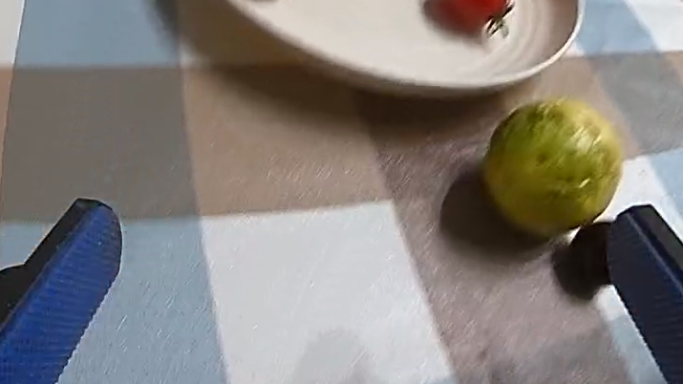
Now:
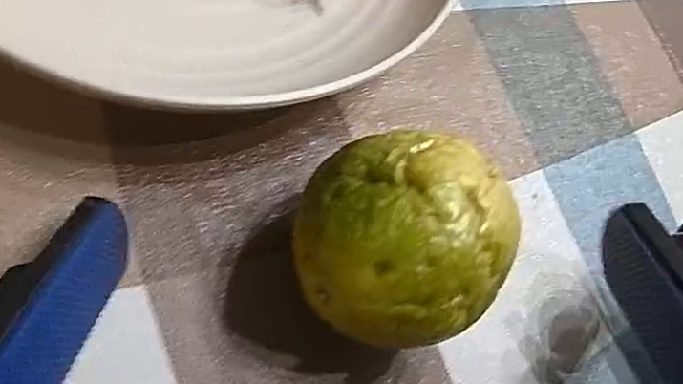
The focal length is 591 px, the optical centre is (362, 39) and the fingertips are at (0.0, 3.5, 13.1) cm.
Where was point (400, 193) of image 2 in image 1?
[547, 121]
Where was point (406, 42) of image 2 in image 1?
[545, 60]
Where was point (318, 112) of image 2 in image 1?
[492, 109]
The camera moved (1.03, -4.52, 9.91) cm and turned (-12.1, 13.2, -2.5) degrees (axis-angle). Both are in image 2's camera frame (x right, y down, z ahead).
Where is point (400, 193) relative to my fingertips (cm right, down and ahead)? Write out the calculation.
Same point in image 1: (547, 121)
Lens distortion: small
Corrected for the turn = (547, 121) rotated by (12.1, -13.2, 2.5) degrees = (403, -1)
Parallax in y = -1 − 193 = -194 px
Pixels from centre = -1 − 39 = -40 px
Depth = (focal length × move down − pixels from centre × move ahead) / parallax = (591 × (-4.52) − (-40) × 9.91) / (-194) = (-2671.32 − (-396.4)) / (-194) = -2274.92 / (-194) = 11.7 cm
Right of the camera = (x − centre x) × depth / focal length = (400 − 362) × 11.7 / 591 = 0.8 cm
Down from the camera = (y − centre y) × depth / focal length = (193 − 39) × 11.7 / 591 = 3.0 cm
Offset = (right, down, depth) − fingertips = (0.8, 3.0, 11.7) − (0.0, 3.5, 13.1) = (0.8, -0.5, -1.4) cm
Between the fingers? yes
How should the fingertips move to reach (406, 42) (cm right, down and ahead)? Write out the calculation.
Same point in image 1: (545, 60)
Lens distortion: small
Corrected for the turn = (545, 60) rotated by (12.1, -13.2, 2.5) degrees = (406, -60)
Parallax in y = -60 − 42 = -102 px
Pixels from centre = -60 − 39 = -99 px
Depth = (focal length × move down − pixels from centre × move ahead) / parallax = (591 × (-4.52) − (-99) × 9.91) / (-102) = (-2671.32 − (-981.09)) / (-102) = -1690.23 / (-102) = 16.6 cm
Right of the camera = (x − centre x) × depth / focal length = (406 − 362) × 16.6 / 591 = 1.2 cm
Down from the camera = (y − centre y) × depth / focal length = (42 − 39) × 16.6 / 591 = 0.1 cm
Offset = (right, down, depth) − fingertips = (1.2, 0.1, 16.6) − (0.0, 3.5, 13.1) = (1.2, -3.4, 3.5) cm
Between the fingers? no
